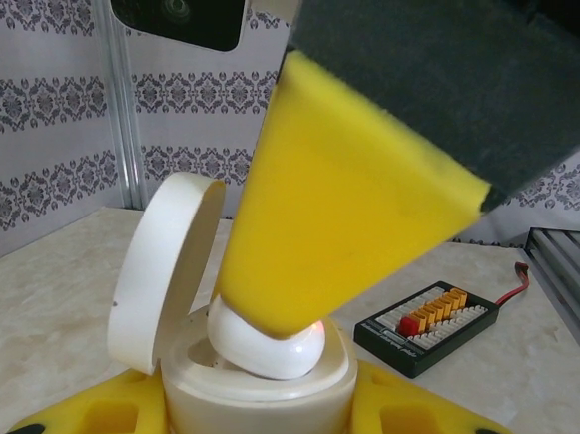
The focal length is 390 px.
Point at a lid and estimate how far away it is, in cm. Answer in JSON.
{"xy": [169, 249], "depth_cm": 6.2}
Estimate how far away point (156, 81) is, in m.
0.72
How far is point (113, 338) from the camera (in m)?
0.07
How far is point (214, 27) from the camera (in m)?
0.12
